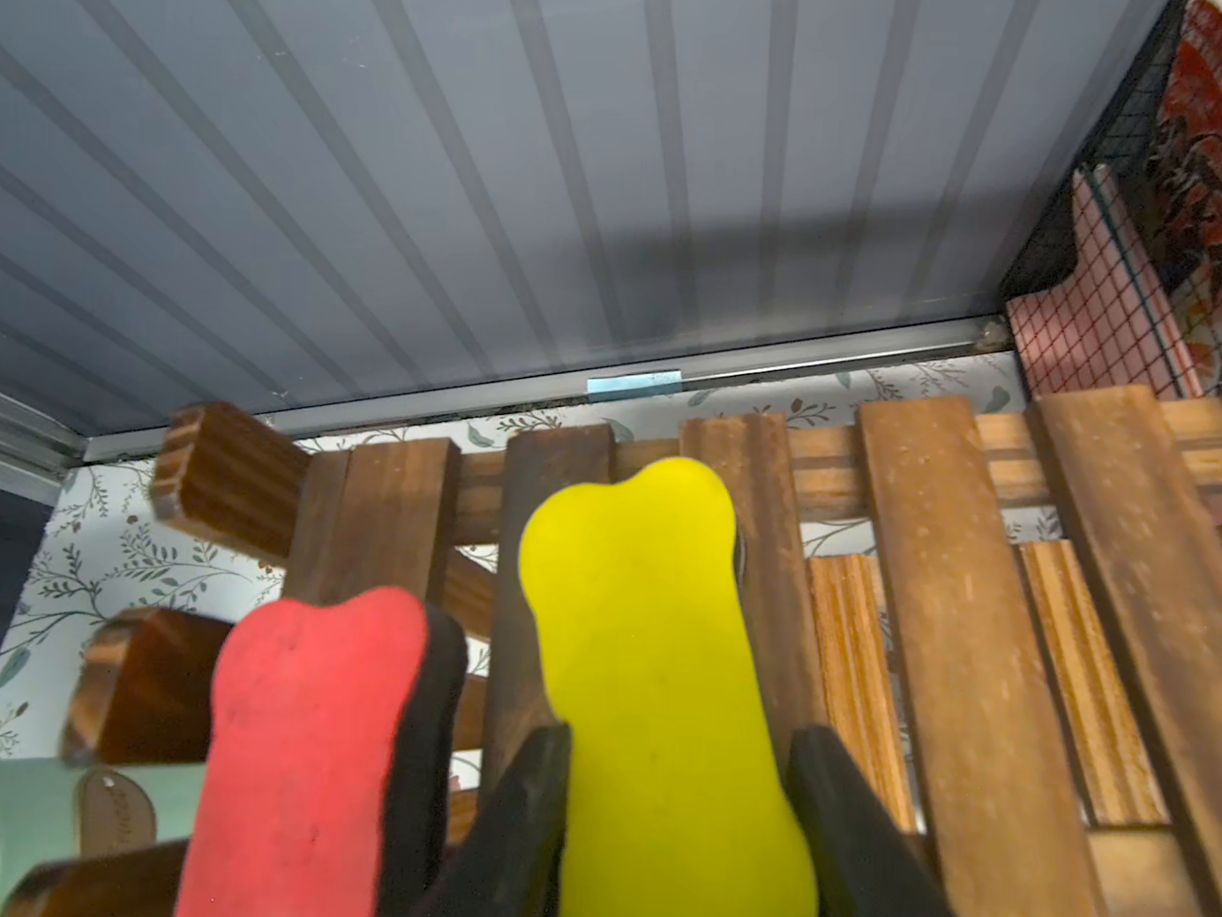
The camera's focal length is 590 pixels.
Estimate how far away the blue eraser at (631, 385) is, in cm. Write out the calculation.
Physical span ≈ 7.4 cm
Opposite edges: (586, 390), (681, 380)
Apparent span = √((681 - 586)² + (390 - 380)²) = 96 px
Distance = focal length · physical span / apparent span = 590 · 7.4 / 96 = 45.5 cm
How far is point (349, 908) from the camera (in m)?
0.081
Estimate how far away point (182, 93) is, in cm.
28.2
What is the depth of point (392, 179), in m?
0.331
